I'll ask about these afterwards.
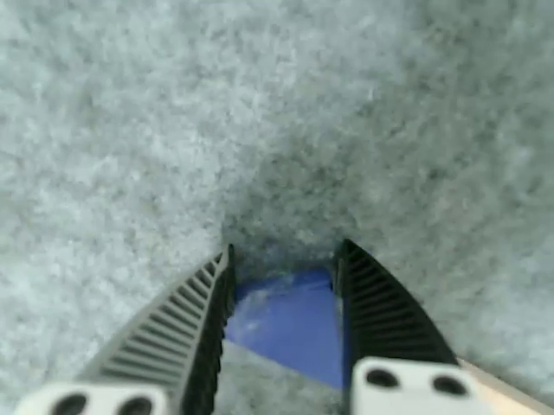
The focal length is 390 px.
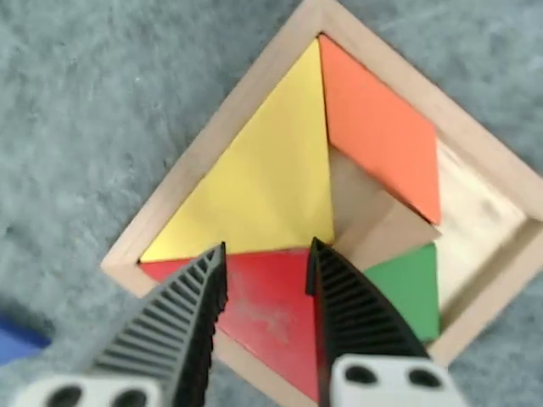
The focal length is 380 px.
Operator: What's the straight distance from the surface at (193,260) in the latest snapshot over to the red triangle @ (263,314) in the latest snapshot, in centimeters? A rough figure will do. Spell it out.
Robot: four centimetres
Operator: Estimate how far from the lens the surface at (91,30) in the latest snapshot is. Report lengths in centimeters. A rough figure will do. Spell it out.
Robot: thirteen centimetres
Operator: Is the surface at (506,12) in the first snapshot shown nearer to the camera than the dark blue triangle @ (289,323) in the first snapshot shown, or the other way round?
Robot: the surface at (506,12) in the first snapshot shown
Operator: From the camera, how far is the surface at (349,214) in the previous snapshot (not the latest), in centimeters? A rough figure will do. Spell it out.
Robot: eleven centimetres
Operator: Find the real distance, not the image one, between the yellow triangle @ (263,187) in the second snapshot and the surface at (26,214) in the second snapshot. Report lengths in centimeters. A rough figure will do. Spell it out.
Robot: nine centimetres
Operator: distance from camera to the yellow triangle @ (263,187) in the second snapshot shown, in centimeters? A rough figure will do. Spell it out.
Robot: thirteen centimetres
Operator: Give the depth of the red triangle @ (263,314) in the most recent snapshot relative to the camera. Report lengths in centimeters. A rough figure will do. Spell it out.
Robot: fourteen centimetres
